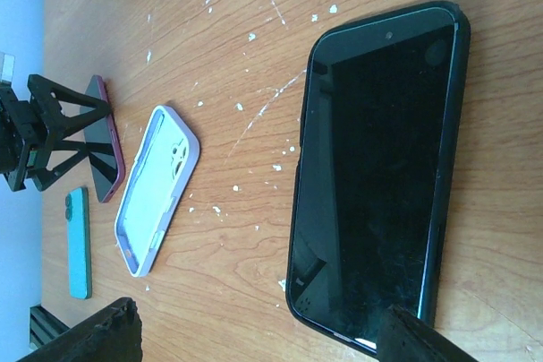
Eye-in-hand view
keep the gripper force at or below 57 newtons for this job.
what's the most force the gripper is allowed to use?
the gripper can use up to 57 newtons.
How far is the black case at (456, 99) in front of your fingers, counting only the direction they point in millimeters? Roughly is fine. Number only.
65
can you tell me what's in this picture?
a dark-screened phone, an empty pale case and a couple of other phone-like items lie on a table scattered with small white bits, with black grippers in view.
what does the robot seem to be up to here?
probably handling phones and cases
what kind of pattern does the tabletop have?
wood grain
